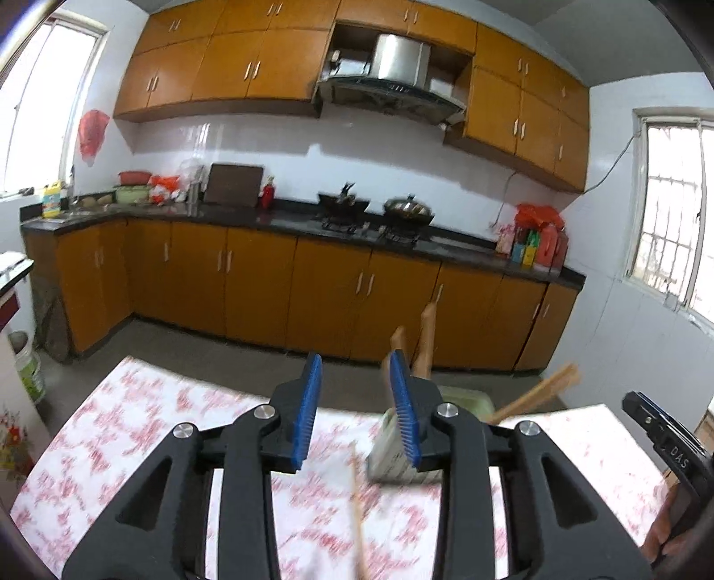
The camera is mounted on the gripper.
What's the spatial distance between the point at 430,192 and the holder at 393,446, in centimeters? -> 185.4 cm
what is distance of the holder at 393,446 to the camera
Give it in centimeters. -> 27.7 cm
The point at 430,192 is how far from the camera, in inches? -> 72.3 in
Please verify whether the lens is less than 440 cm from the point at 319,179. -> yes
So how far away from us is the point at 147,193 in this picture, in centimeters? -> 151.5 cm
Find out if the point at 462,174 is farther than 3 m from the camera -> no
